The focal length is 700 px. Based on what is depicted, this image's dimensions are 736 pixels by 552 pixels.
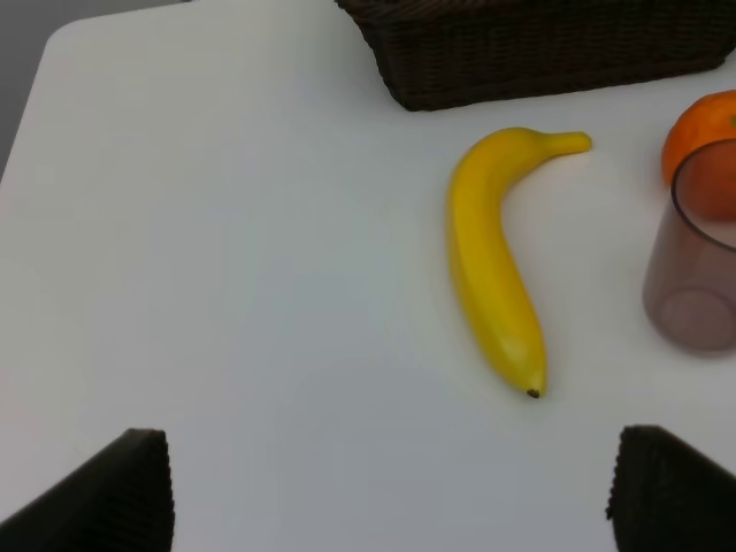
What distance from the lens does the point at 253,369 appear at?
0.411 meters

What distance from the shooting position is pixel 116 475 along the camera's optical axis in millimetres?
92

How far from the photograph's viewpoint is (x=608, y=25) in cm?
45.4

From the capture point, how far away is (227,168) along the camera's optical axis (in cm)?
51.1

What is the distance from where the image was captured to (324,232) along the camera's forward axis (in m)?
0.465

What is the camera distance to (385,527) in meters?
0.349

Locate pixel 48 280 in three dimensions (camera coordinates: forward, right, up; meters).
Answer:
(0.470, -0.212, -0.005)

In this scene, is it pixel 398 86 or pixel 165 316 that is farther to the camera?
pixel 398 86

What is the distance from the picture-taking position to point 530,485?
0.353 m

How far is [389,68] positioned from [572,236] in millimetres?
169

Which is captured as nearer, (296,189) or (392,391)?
(392,391)

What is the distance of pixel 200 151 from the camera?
20.65 inches

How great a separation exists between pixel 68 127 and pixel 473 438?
402 mm

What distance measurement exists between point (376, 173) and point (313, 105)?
0.090m

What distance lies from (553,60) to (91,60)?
0.387 meters

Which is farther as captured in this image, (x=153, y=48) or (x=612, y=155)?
(x=153, y=48)

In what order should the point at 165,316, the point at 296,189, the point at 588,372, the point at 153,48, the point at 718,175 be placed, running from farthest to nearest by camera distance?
the point at 153,48, the point at 296,189, the point at 165,316, the point at 588,372, the point at 718,175

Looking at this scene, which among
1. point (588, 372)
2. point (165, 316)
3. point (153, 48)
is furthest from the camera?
point (153, 48)

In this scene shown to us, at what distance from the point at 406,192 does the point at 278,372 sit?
153mm

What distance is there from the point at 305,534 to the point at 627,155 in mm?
316

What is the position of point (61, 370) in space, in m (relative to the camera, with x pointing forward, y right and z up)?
(0.427, -0.185, -0.060)

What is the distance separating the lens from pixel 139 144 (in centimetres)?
53.7

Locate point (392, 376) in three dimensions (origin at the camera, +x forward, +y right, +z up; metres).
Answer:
(0.397, 0.014, -0.059)
